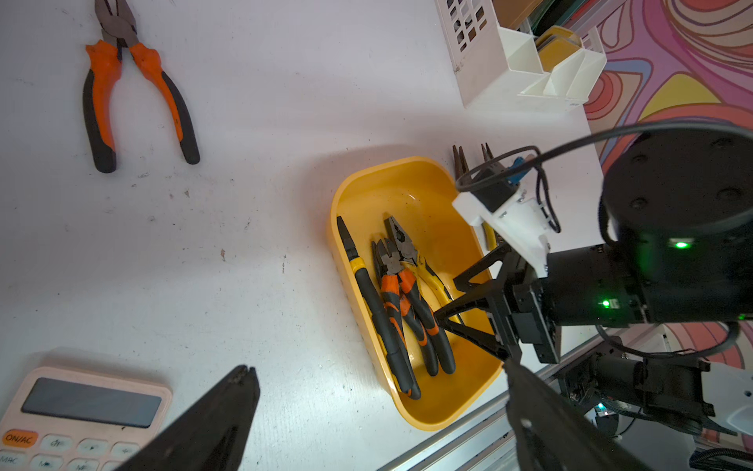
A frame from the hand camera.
Q: Without any mirroring error, which side of the gripper does the long-nosed orange pliers at x=119, y=22 show up on in the camera image, right or left?
(1) right
(2) left
A: (2)
Q: To push the long-nosed orange pliers at x=119, y=22 off the farther of the photo's left and right edges, which side of it do I poke, right or left?
(1) right
(2) left
A: (2)
